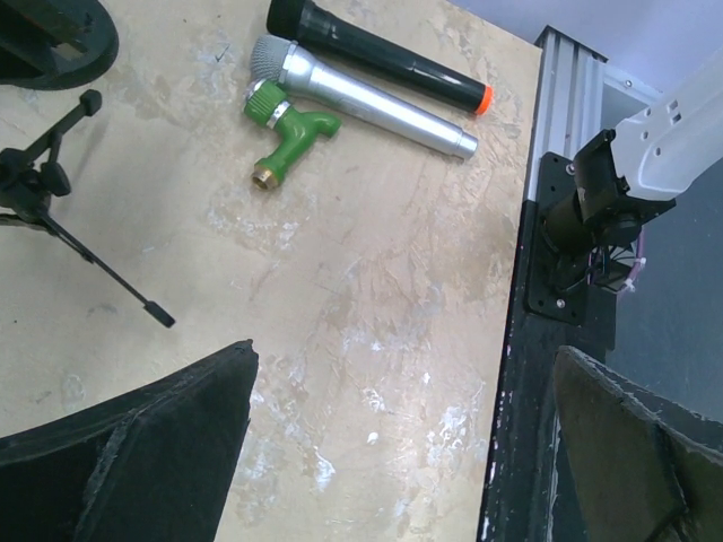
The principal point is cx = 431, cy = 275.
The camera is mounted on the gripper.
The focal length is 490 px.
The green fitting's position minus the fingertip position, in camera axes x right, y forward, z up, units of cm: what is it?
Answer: (-13.7, 28.5, 17.2)
